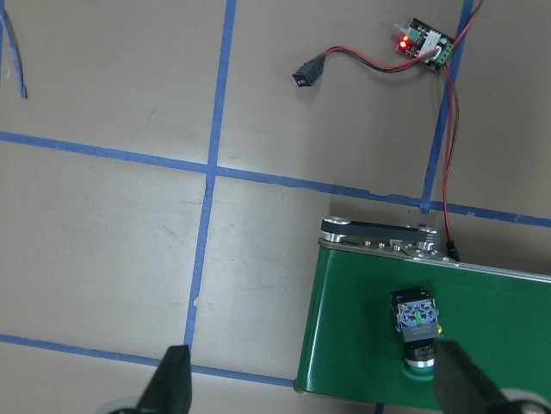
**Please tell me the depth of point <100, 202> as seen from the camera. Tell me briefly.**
The depth of point <100, 202> is 0.448 metres.

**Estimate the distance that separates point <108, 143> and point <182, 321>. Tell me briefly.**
Measured point to point, point <108, 143> and point <182, 321> are 0.218 metres apart.

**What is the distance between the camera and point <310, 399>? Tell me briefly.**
The depth of point <310, 399> is 0.482 metres.

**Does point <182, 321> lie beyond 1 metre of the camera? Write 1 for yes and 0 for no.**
0

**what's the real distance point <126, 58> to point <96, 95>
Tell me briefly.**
The Euclidean distance from point <126, 58> to point <96, 95> measures 0.051 metres.

